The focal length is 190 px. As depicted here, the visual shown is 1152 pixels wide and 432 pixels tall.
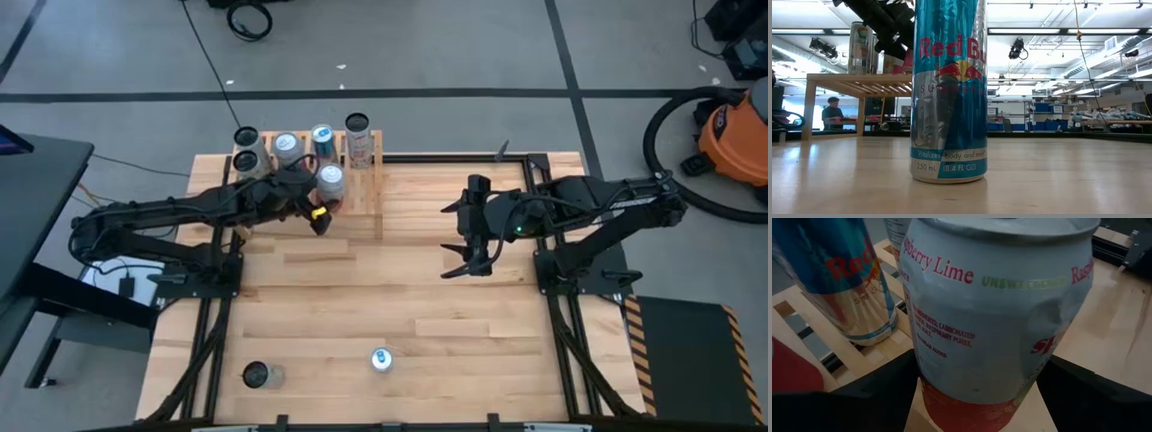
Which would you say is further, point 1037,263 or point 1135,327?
point 1135,327

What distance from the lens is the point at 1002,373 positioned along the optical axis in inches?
2.57

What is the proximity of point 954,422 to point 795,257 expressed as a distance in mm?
114

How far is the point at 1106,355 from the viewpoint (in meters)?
0.36

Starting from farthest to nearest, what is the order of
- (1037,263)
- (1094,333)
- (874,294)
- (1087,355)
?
(1094,333) > (1087,355) > (874,294) > (1037,263)

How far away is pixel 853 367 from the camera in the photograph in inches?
5.86

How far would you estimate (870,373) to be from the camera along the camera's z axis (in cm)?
7.3

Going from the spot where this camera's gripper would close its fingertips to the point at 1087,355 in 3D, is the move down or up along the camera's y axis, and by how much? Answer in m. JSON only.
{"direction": "down", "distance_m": 0.035}

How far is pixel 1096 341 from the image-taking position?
1.230ft

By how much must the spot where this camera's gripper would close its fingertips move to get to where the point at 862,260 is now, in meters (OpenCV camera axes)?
(-0.070, -0.058, 0.003)

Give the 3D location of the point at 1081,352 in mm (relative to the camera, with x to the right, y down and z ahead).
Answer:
(223, 49, 361)

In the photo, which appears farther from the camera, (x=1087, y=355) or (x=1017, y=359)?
(x=1087, y=355)

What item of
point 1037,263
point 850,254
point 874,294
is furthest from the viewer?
point 874,294

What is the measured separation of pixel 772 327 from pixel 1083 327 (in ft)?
1.56

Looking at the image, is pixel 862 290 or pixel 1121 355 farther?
pixel 1121 355

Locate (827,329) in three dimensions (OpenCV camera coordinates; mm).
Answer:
(-123, 3, 173)

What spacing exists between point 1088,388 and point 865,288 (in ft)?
0.43

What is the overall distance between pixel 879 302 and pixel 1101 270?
0.58 m

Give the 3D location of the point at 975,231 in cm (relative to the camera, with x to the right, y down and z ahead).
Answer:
(0.3, -2.2, 4.5)

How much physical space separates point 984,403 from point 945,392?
0.02 m

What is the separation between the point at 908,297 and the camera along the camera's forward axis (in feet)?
0.20

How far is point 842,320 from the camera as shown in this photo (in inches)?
5.28

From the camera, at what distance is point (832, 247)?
96 mm

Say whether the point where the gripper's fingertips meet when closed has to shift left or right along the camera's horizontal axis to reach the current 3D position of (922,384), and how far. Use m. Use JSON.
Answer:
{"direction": "left", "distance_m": 0.031}

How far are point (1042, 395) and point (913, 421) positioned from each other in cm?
9.0

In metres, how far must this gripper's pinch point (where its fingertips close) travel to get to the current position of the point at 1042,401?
0.25

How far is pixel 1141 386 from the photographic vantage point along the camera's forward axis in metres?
0.33
